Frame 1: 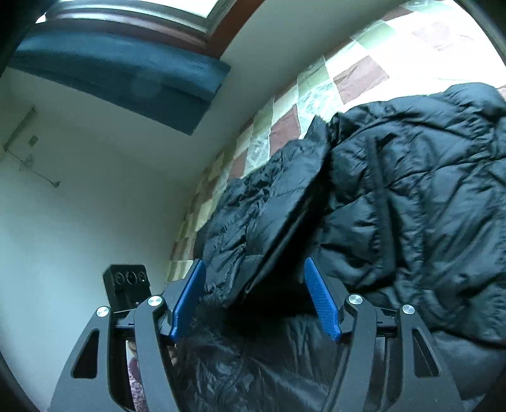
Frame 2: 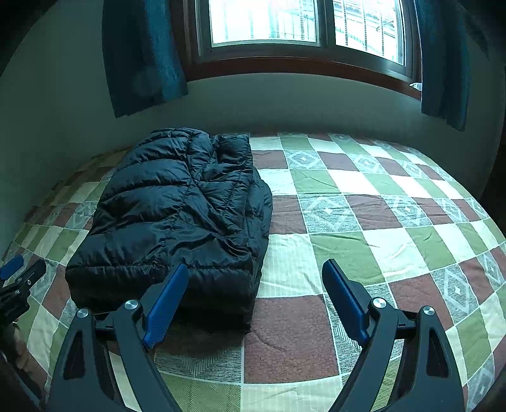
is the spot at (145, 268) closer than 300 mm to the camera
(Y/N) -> Y.
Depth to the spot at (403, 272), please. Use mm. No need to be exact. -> 244 mm.
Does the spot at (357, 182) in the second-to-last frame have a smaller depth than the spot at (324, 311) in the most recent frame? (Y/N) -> Y.
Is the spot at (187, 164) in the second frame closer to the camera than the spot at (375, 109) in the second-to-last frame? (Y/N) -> N.
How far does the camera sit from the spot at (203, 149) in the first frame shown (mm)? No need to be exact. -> 858 mm.
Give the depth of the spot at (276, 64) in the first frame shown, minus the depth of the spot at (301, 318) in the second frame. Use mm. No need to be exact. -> 256 mm.
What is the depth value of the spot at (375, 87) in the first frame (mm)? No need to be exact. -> 205 mm.
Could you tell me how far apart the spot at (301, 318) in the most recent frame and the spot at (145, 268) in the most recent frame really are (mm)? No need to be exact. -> 189 mm.
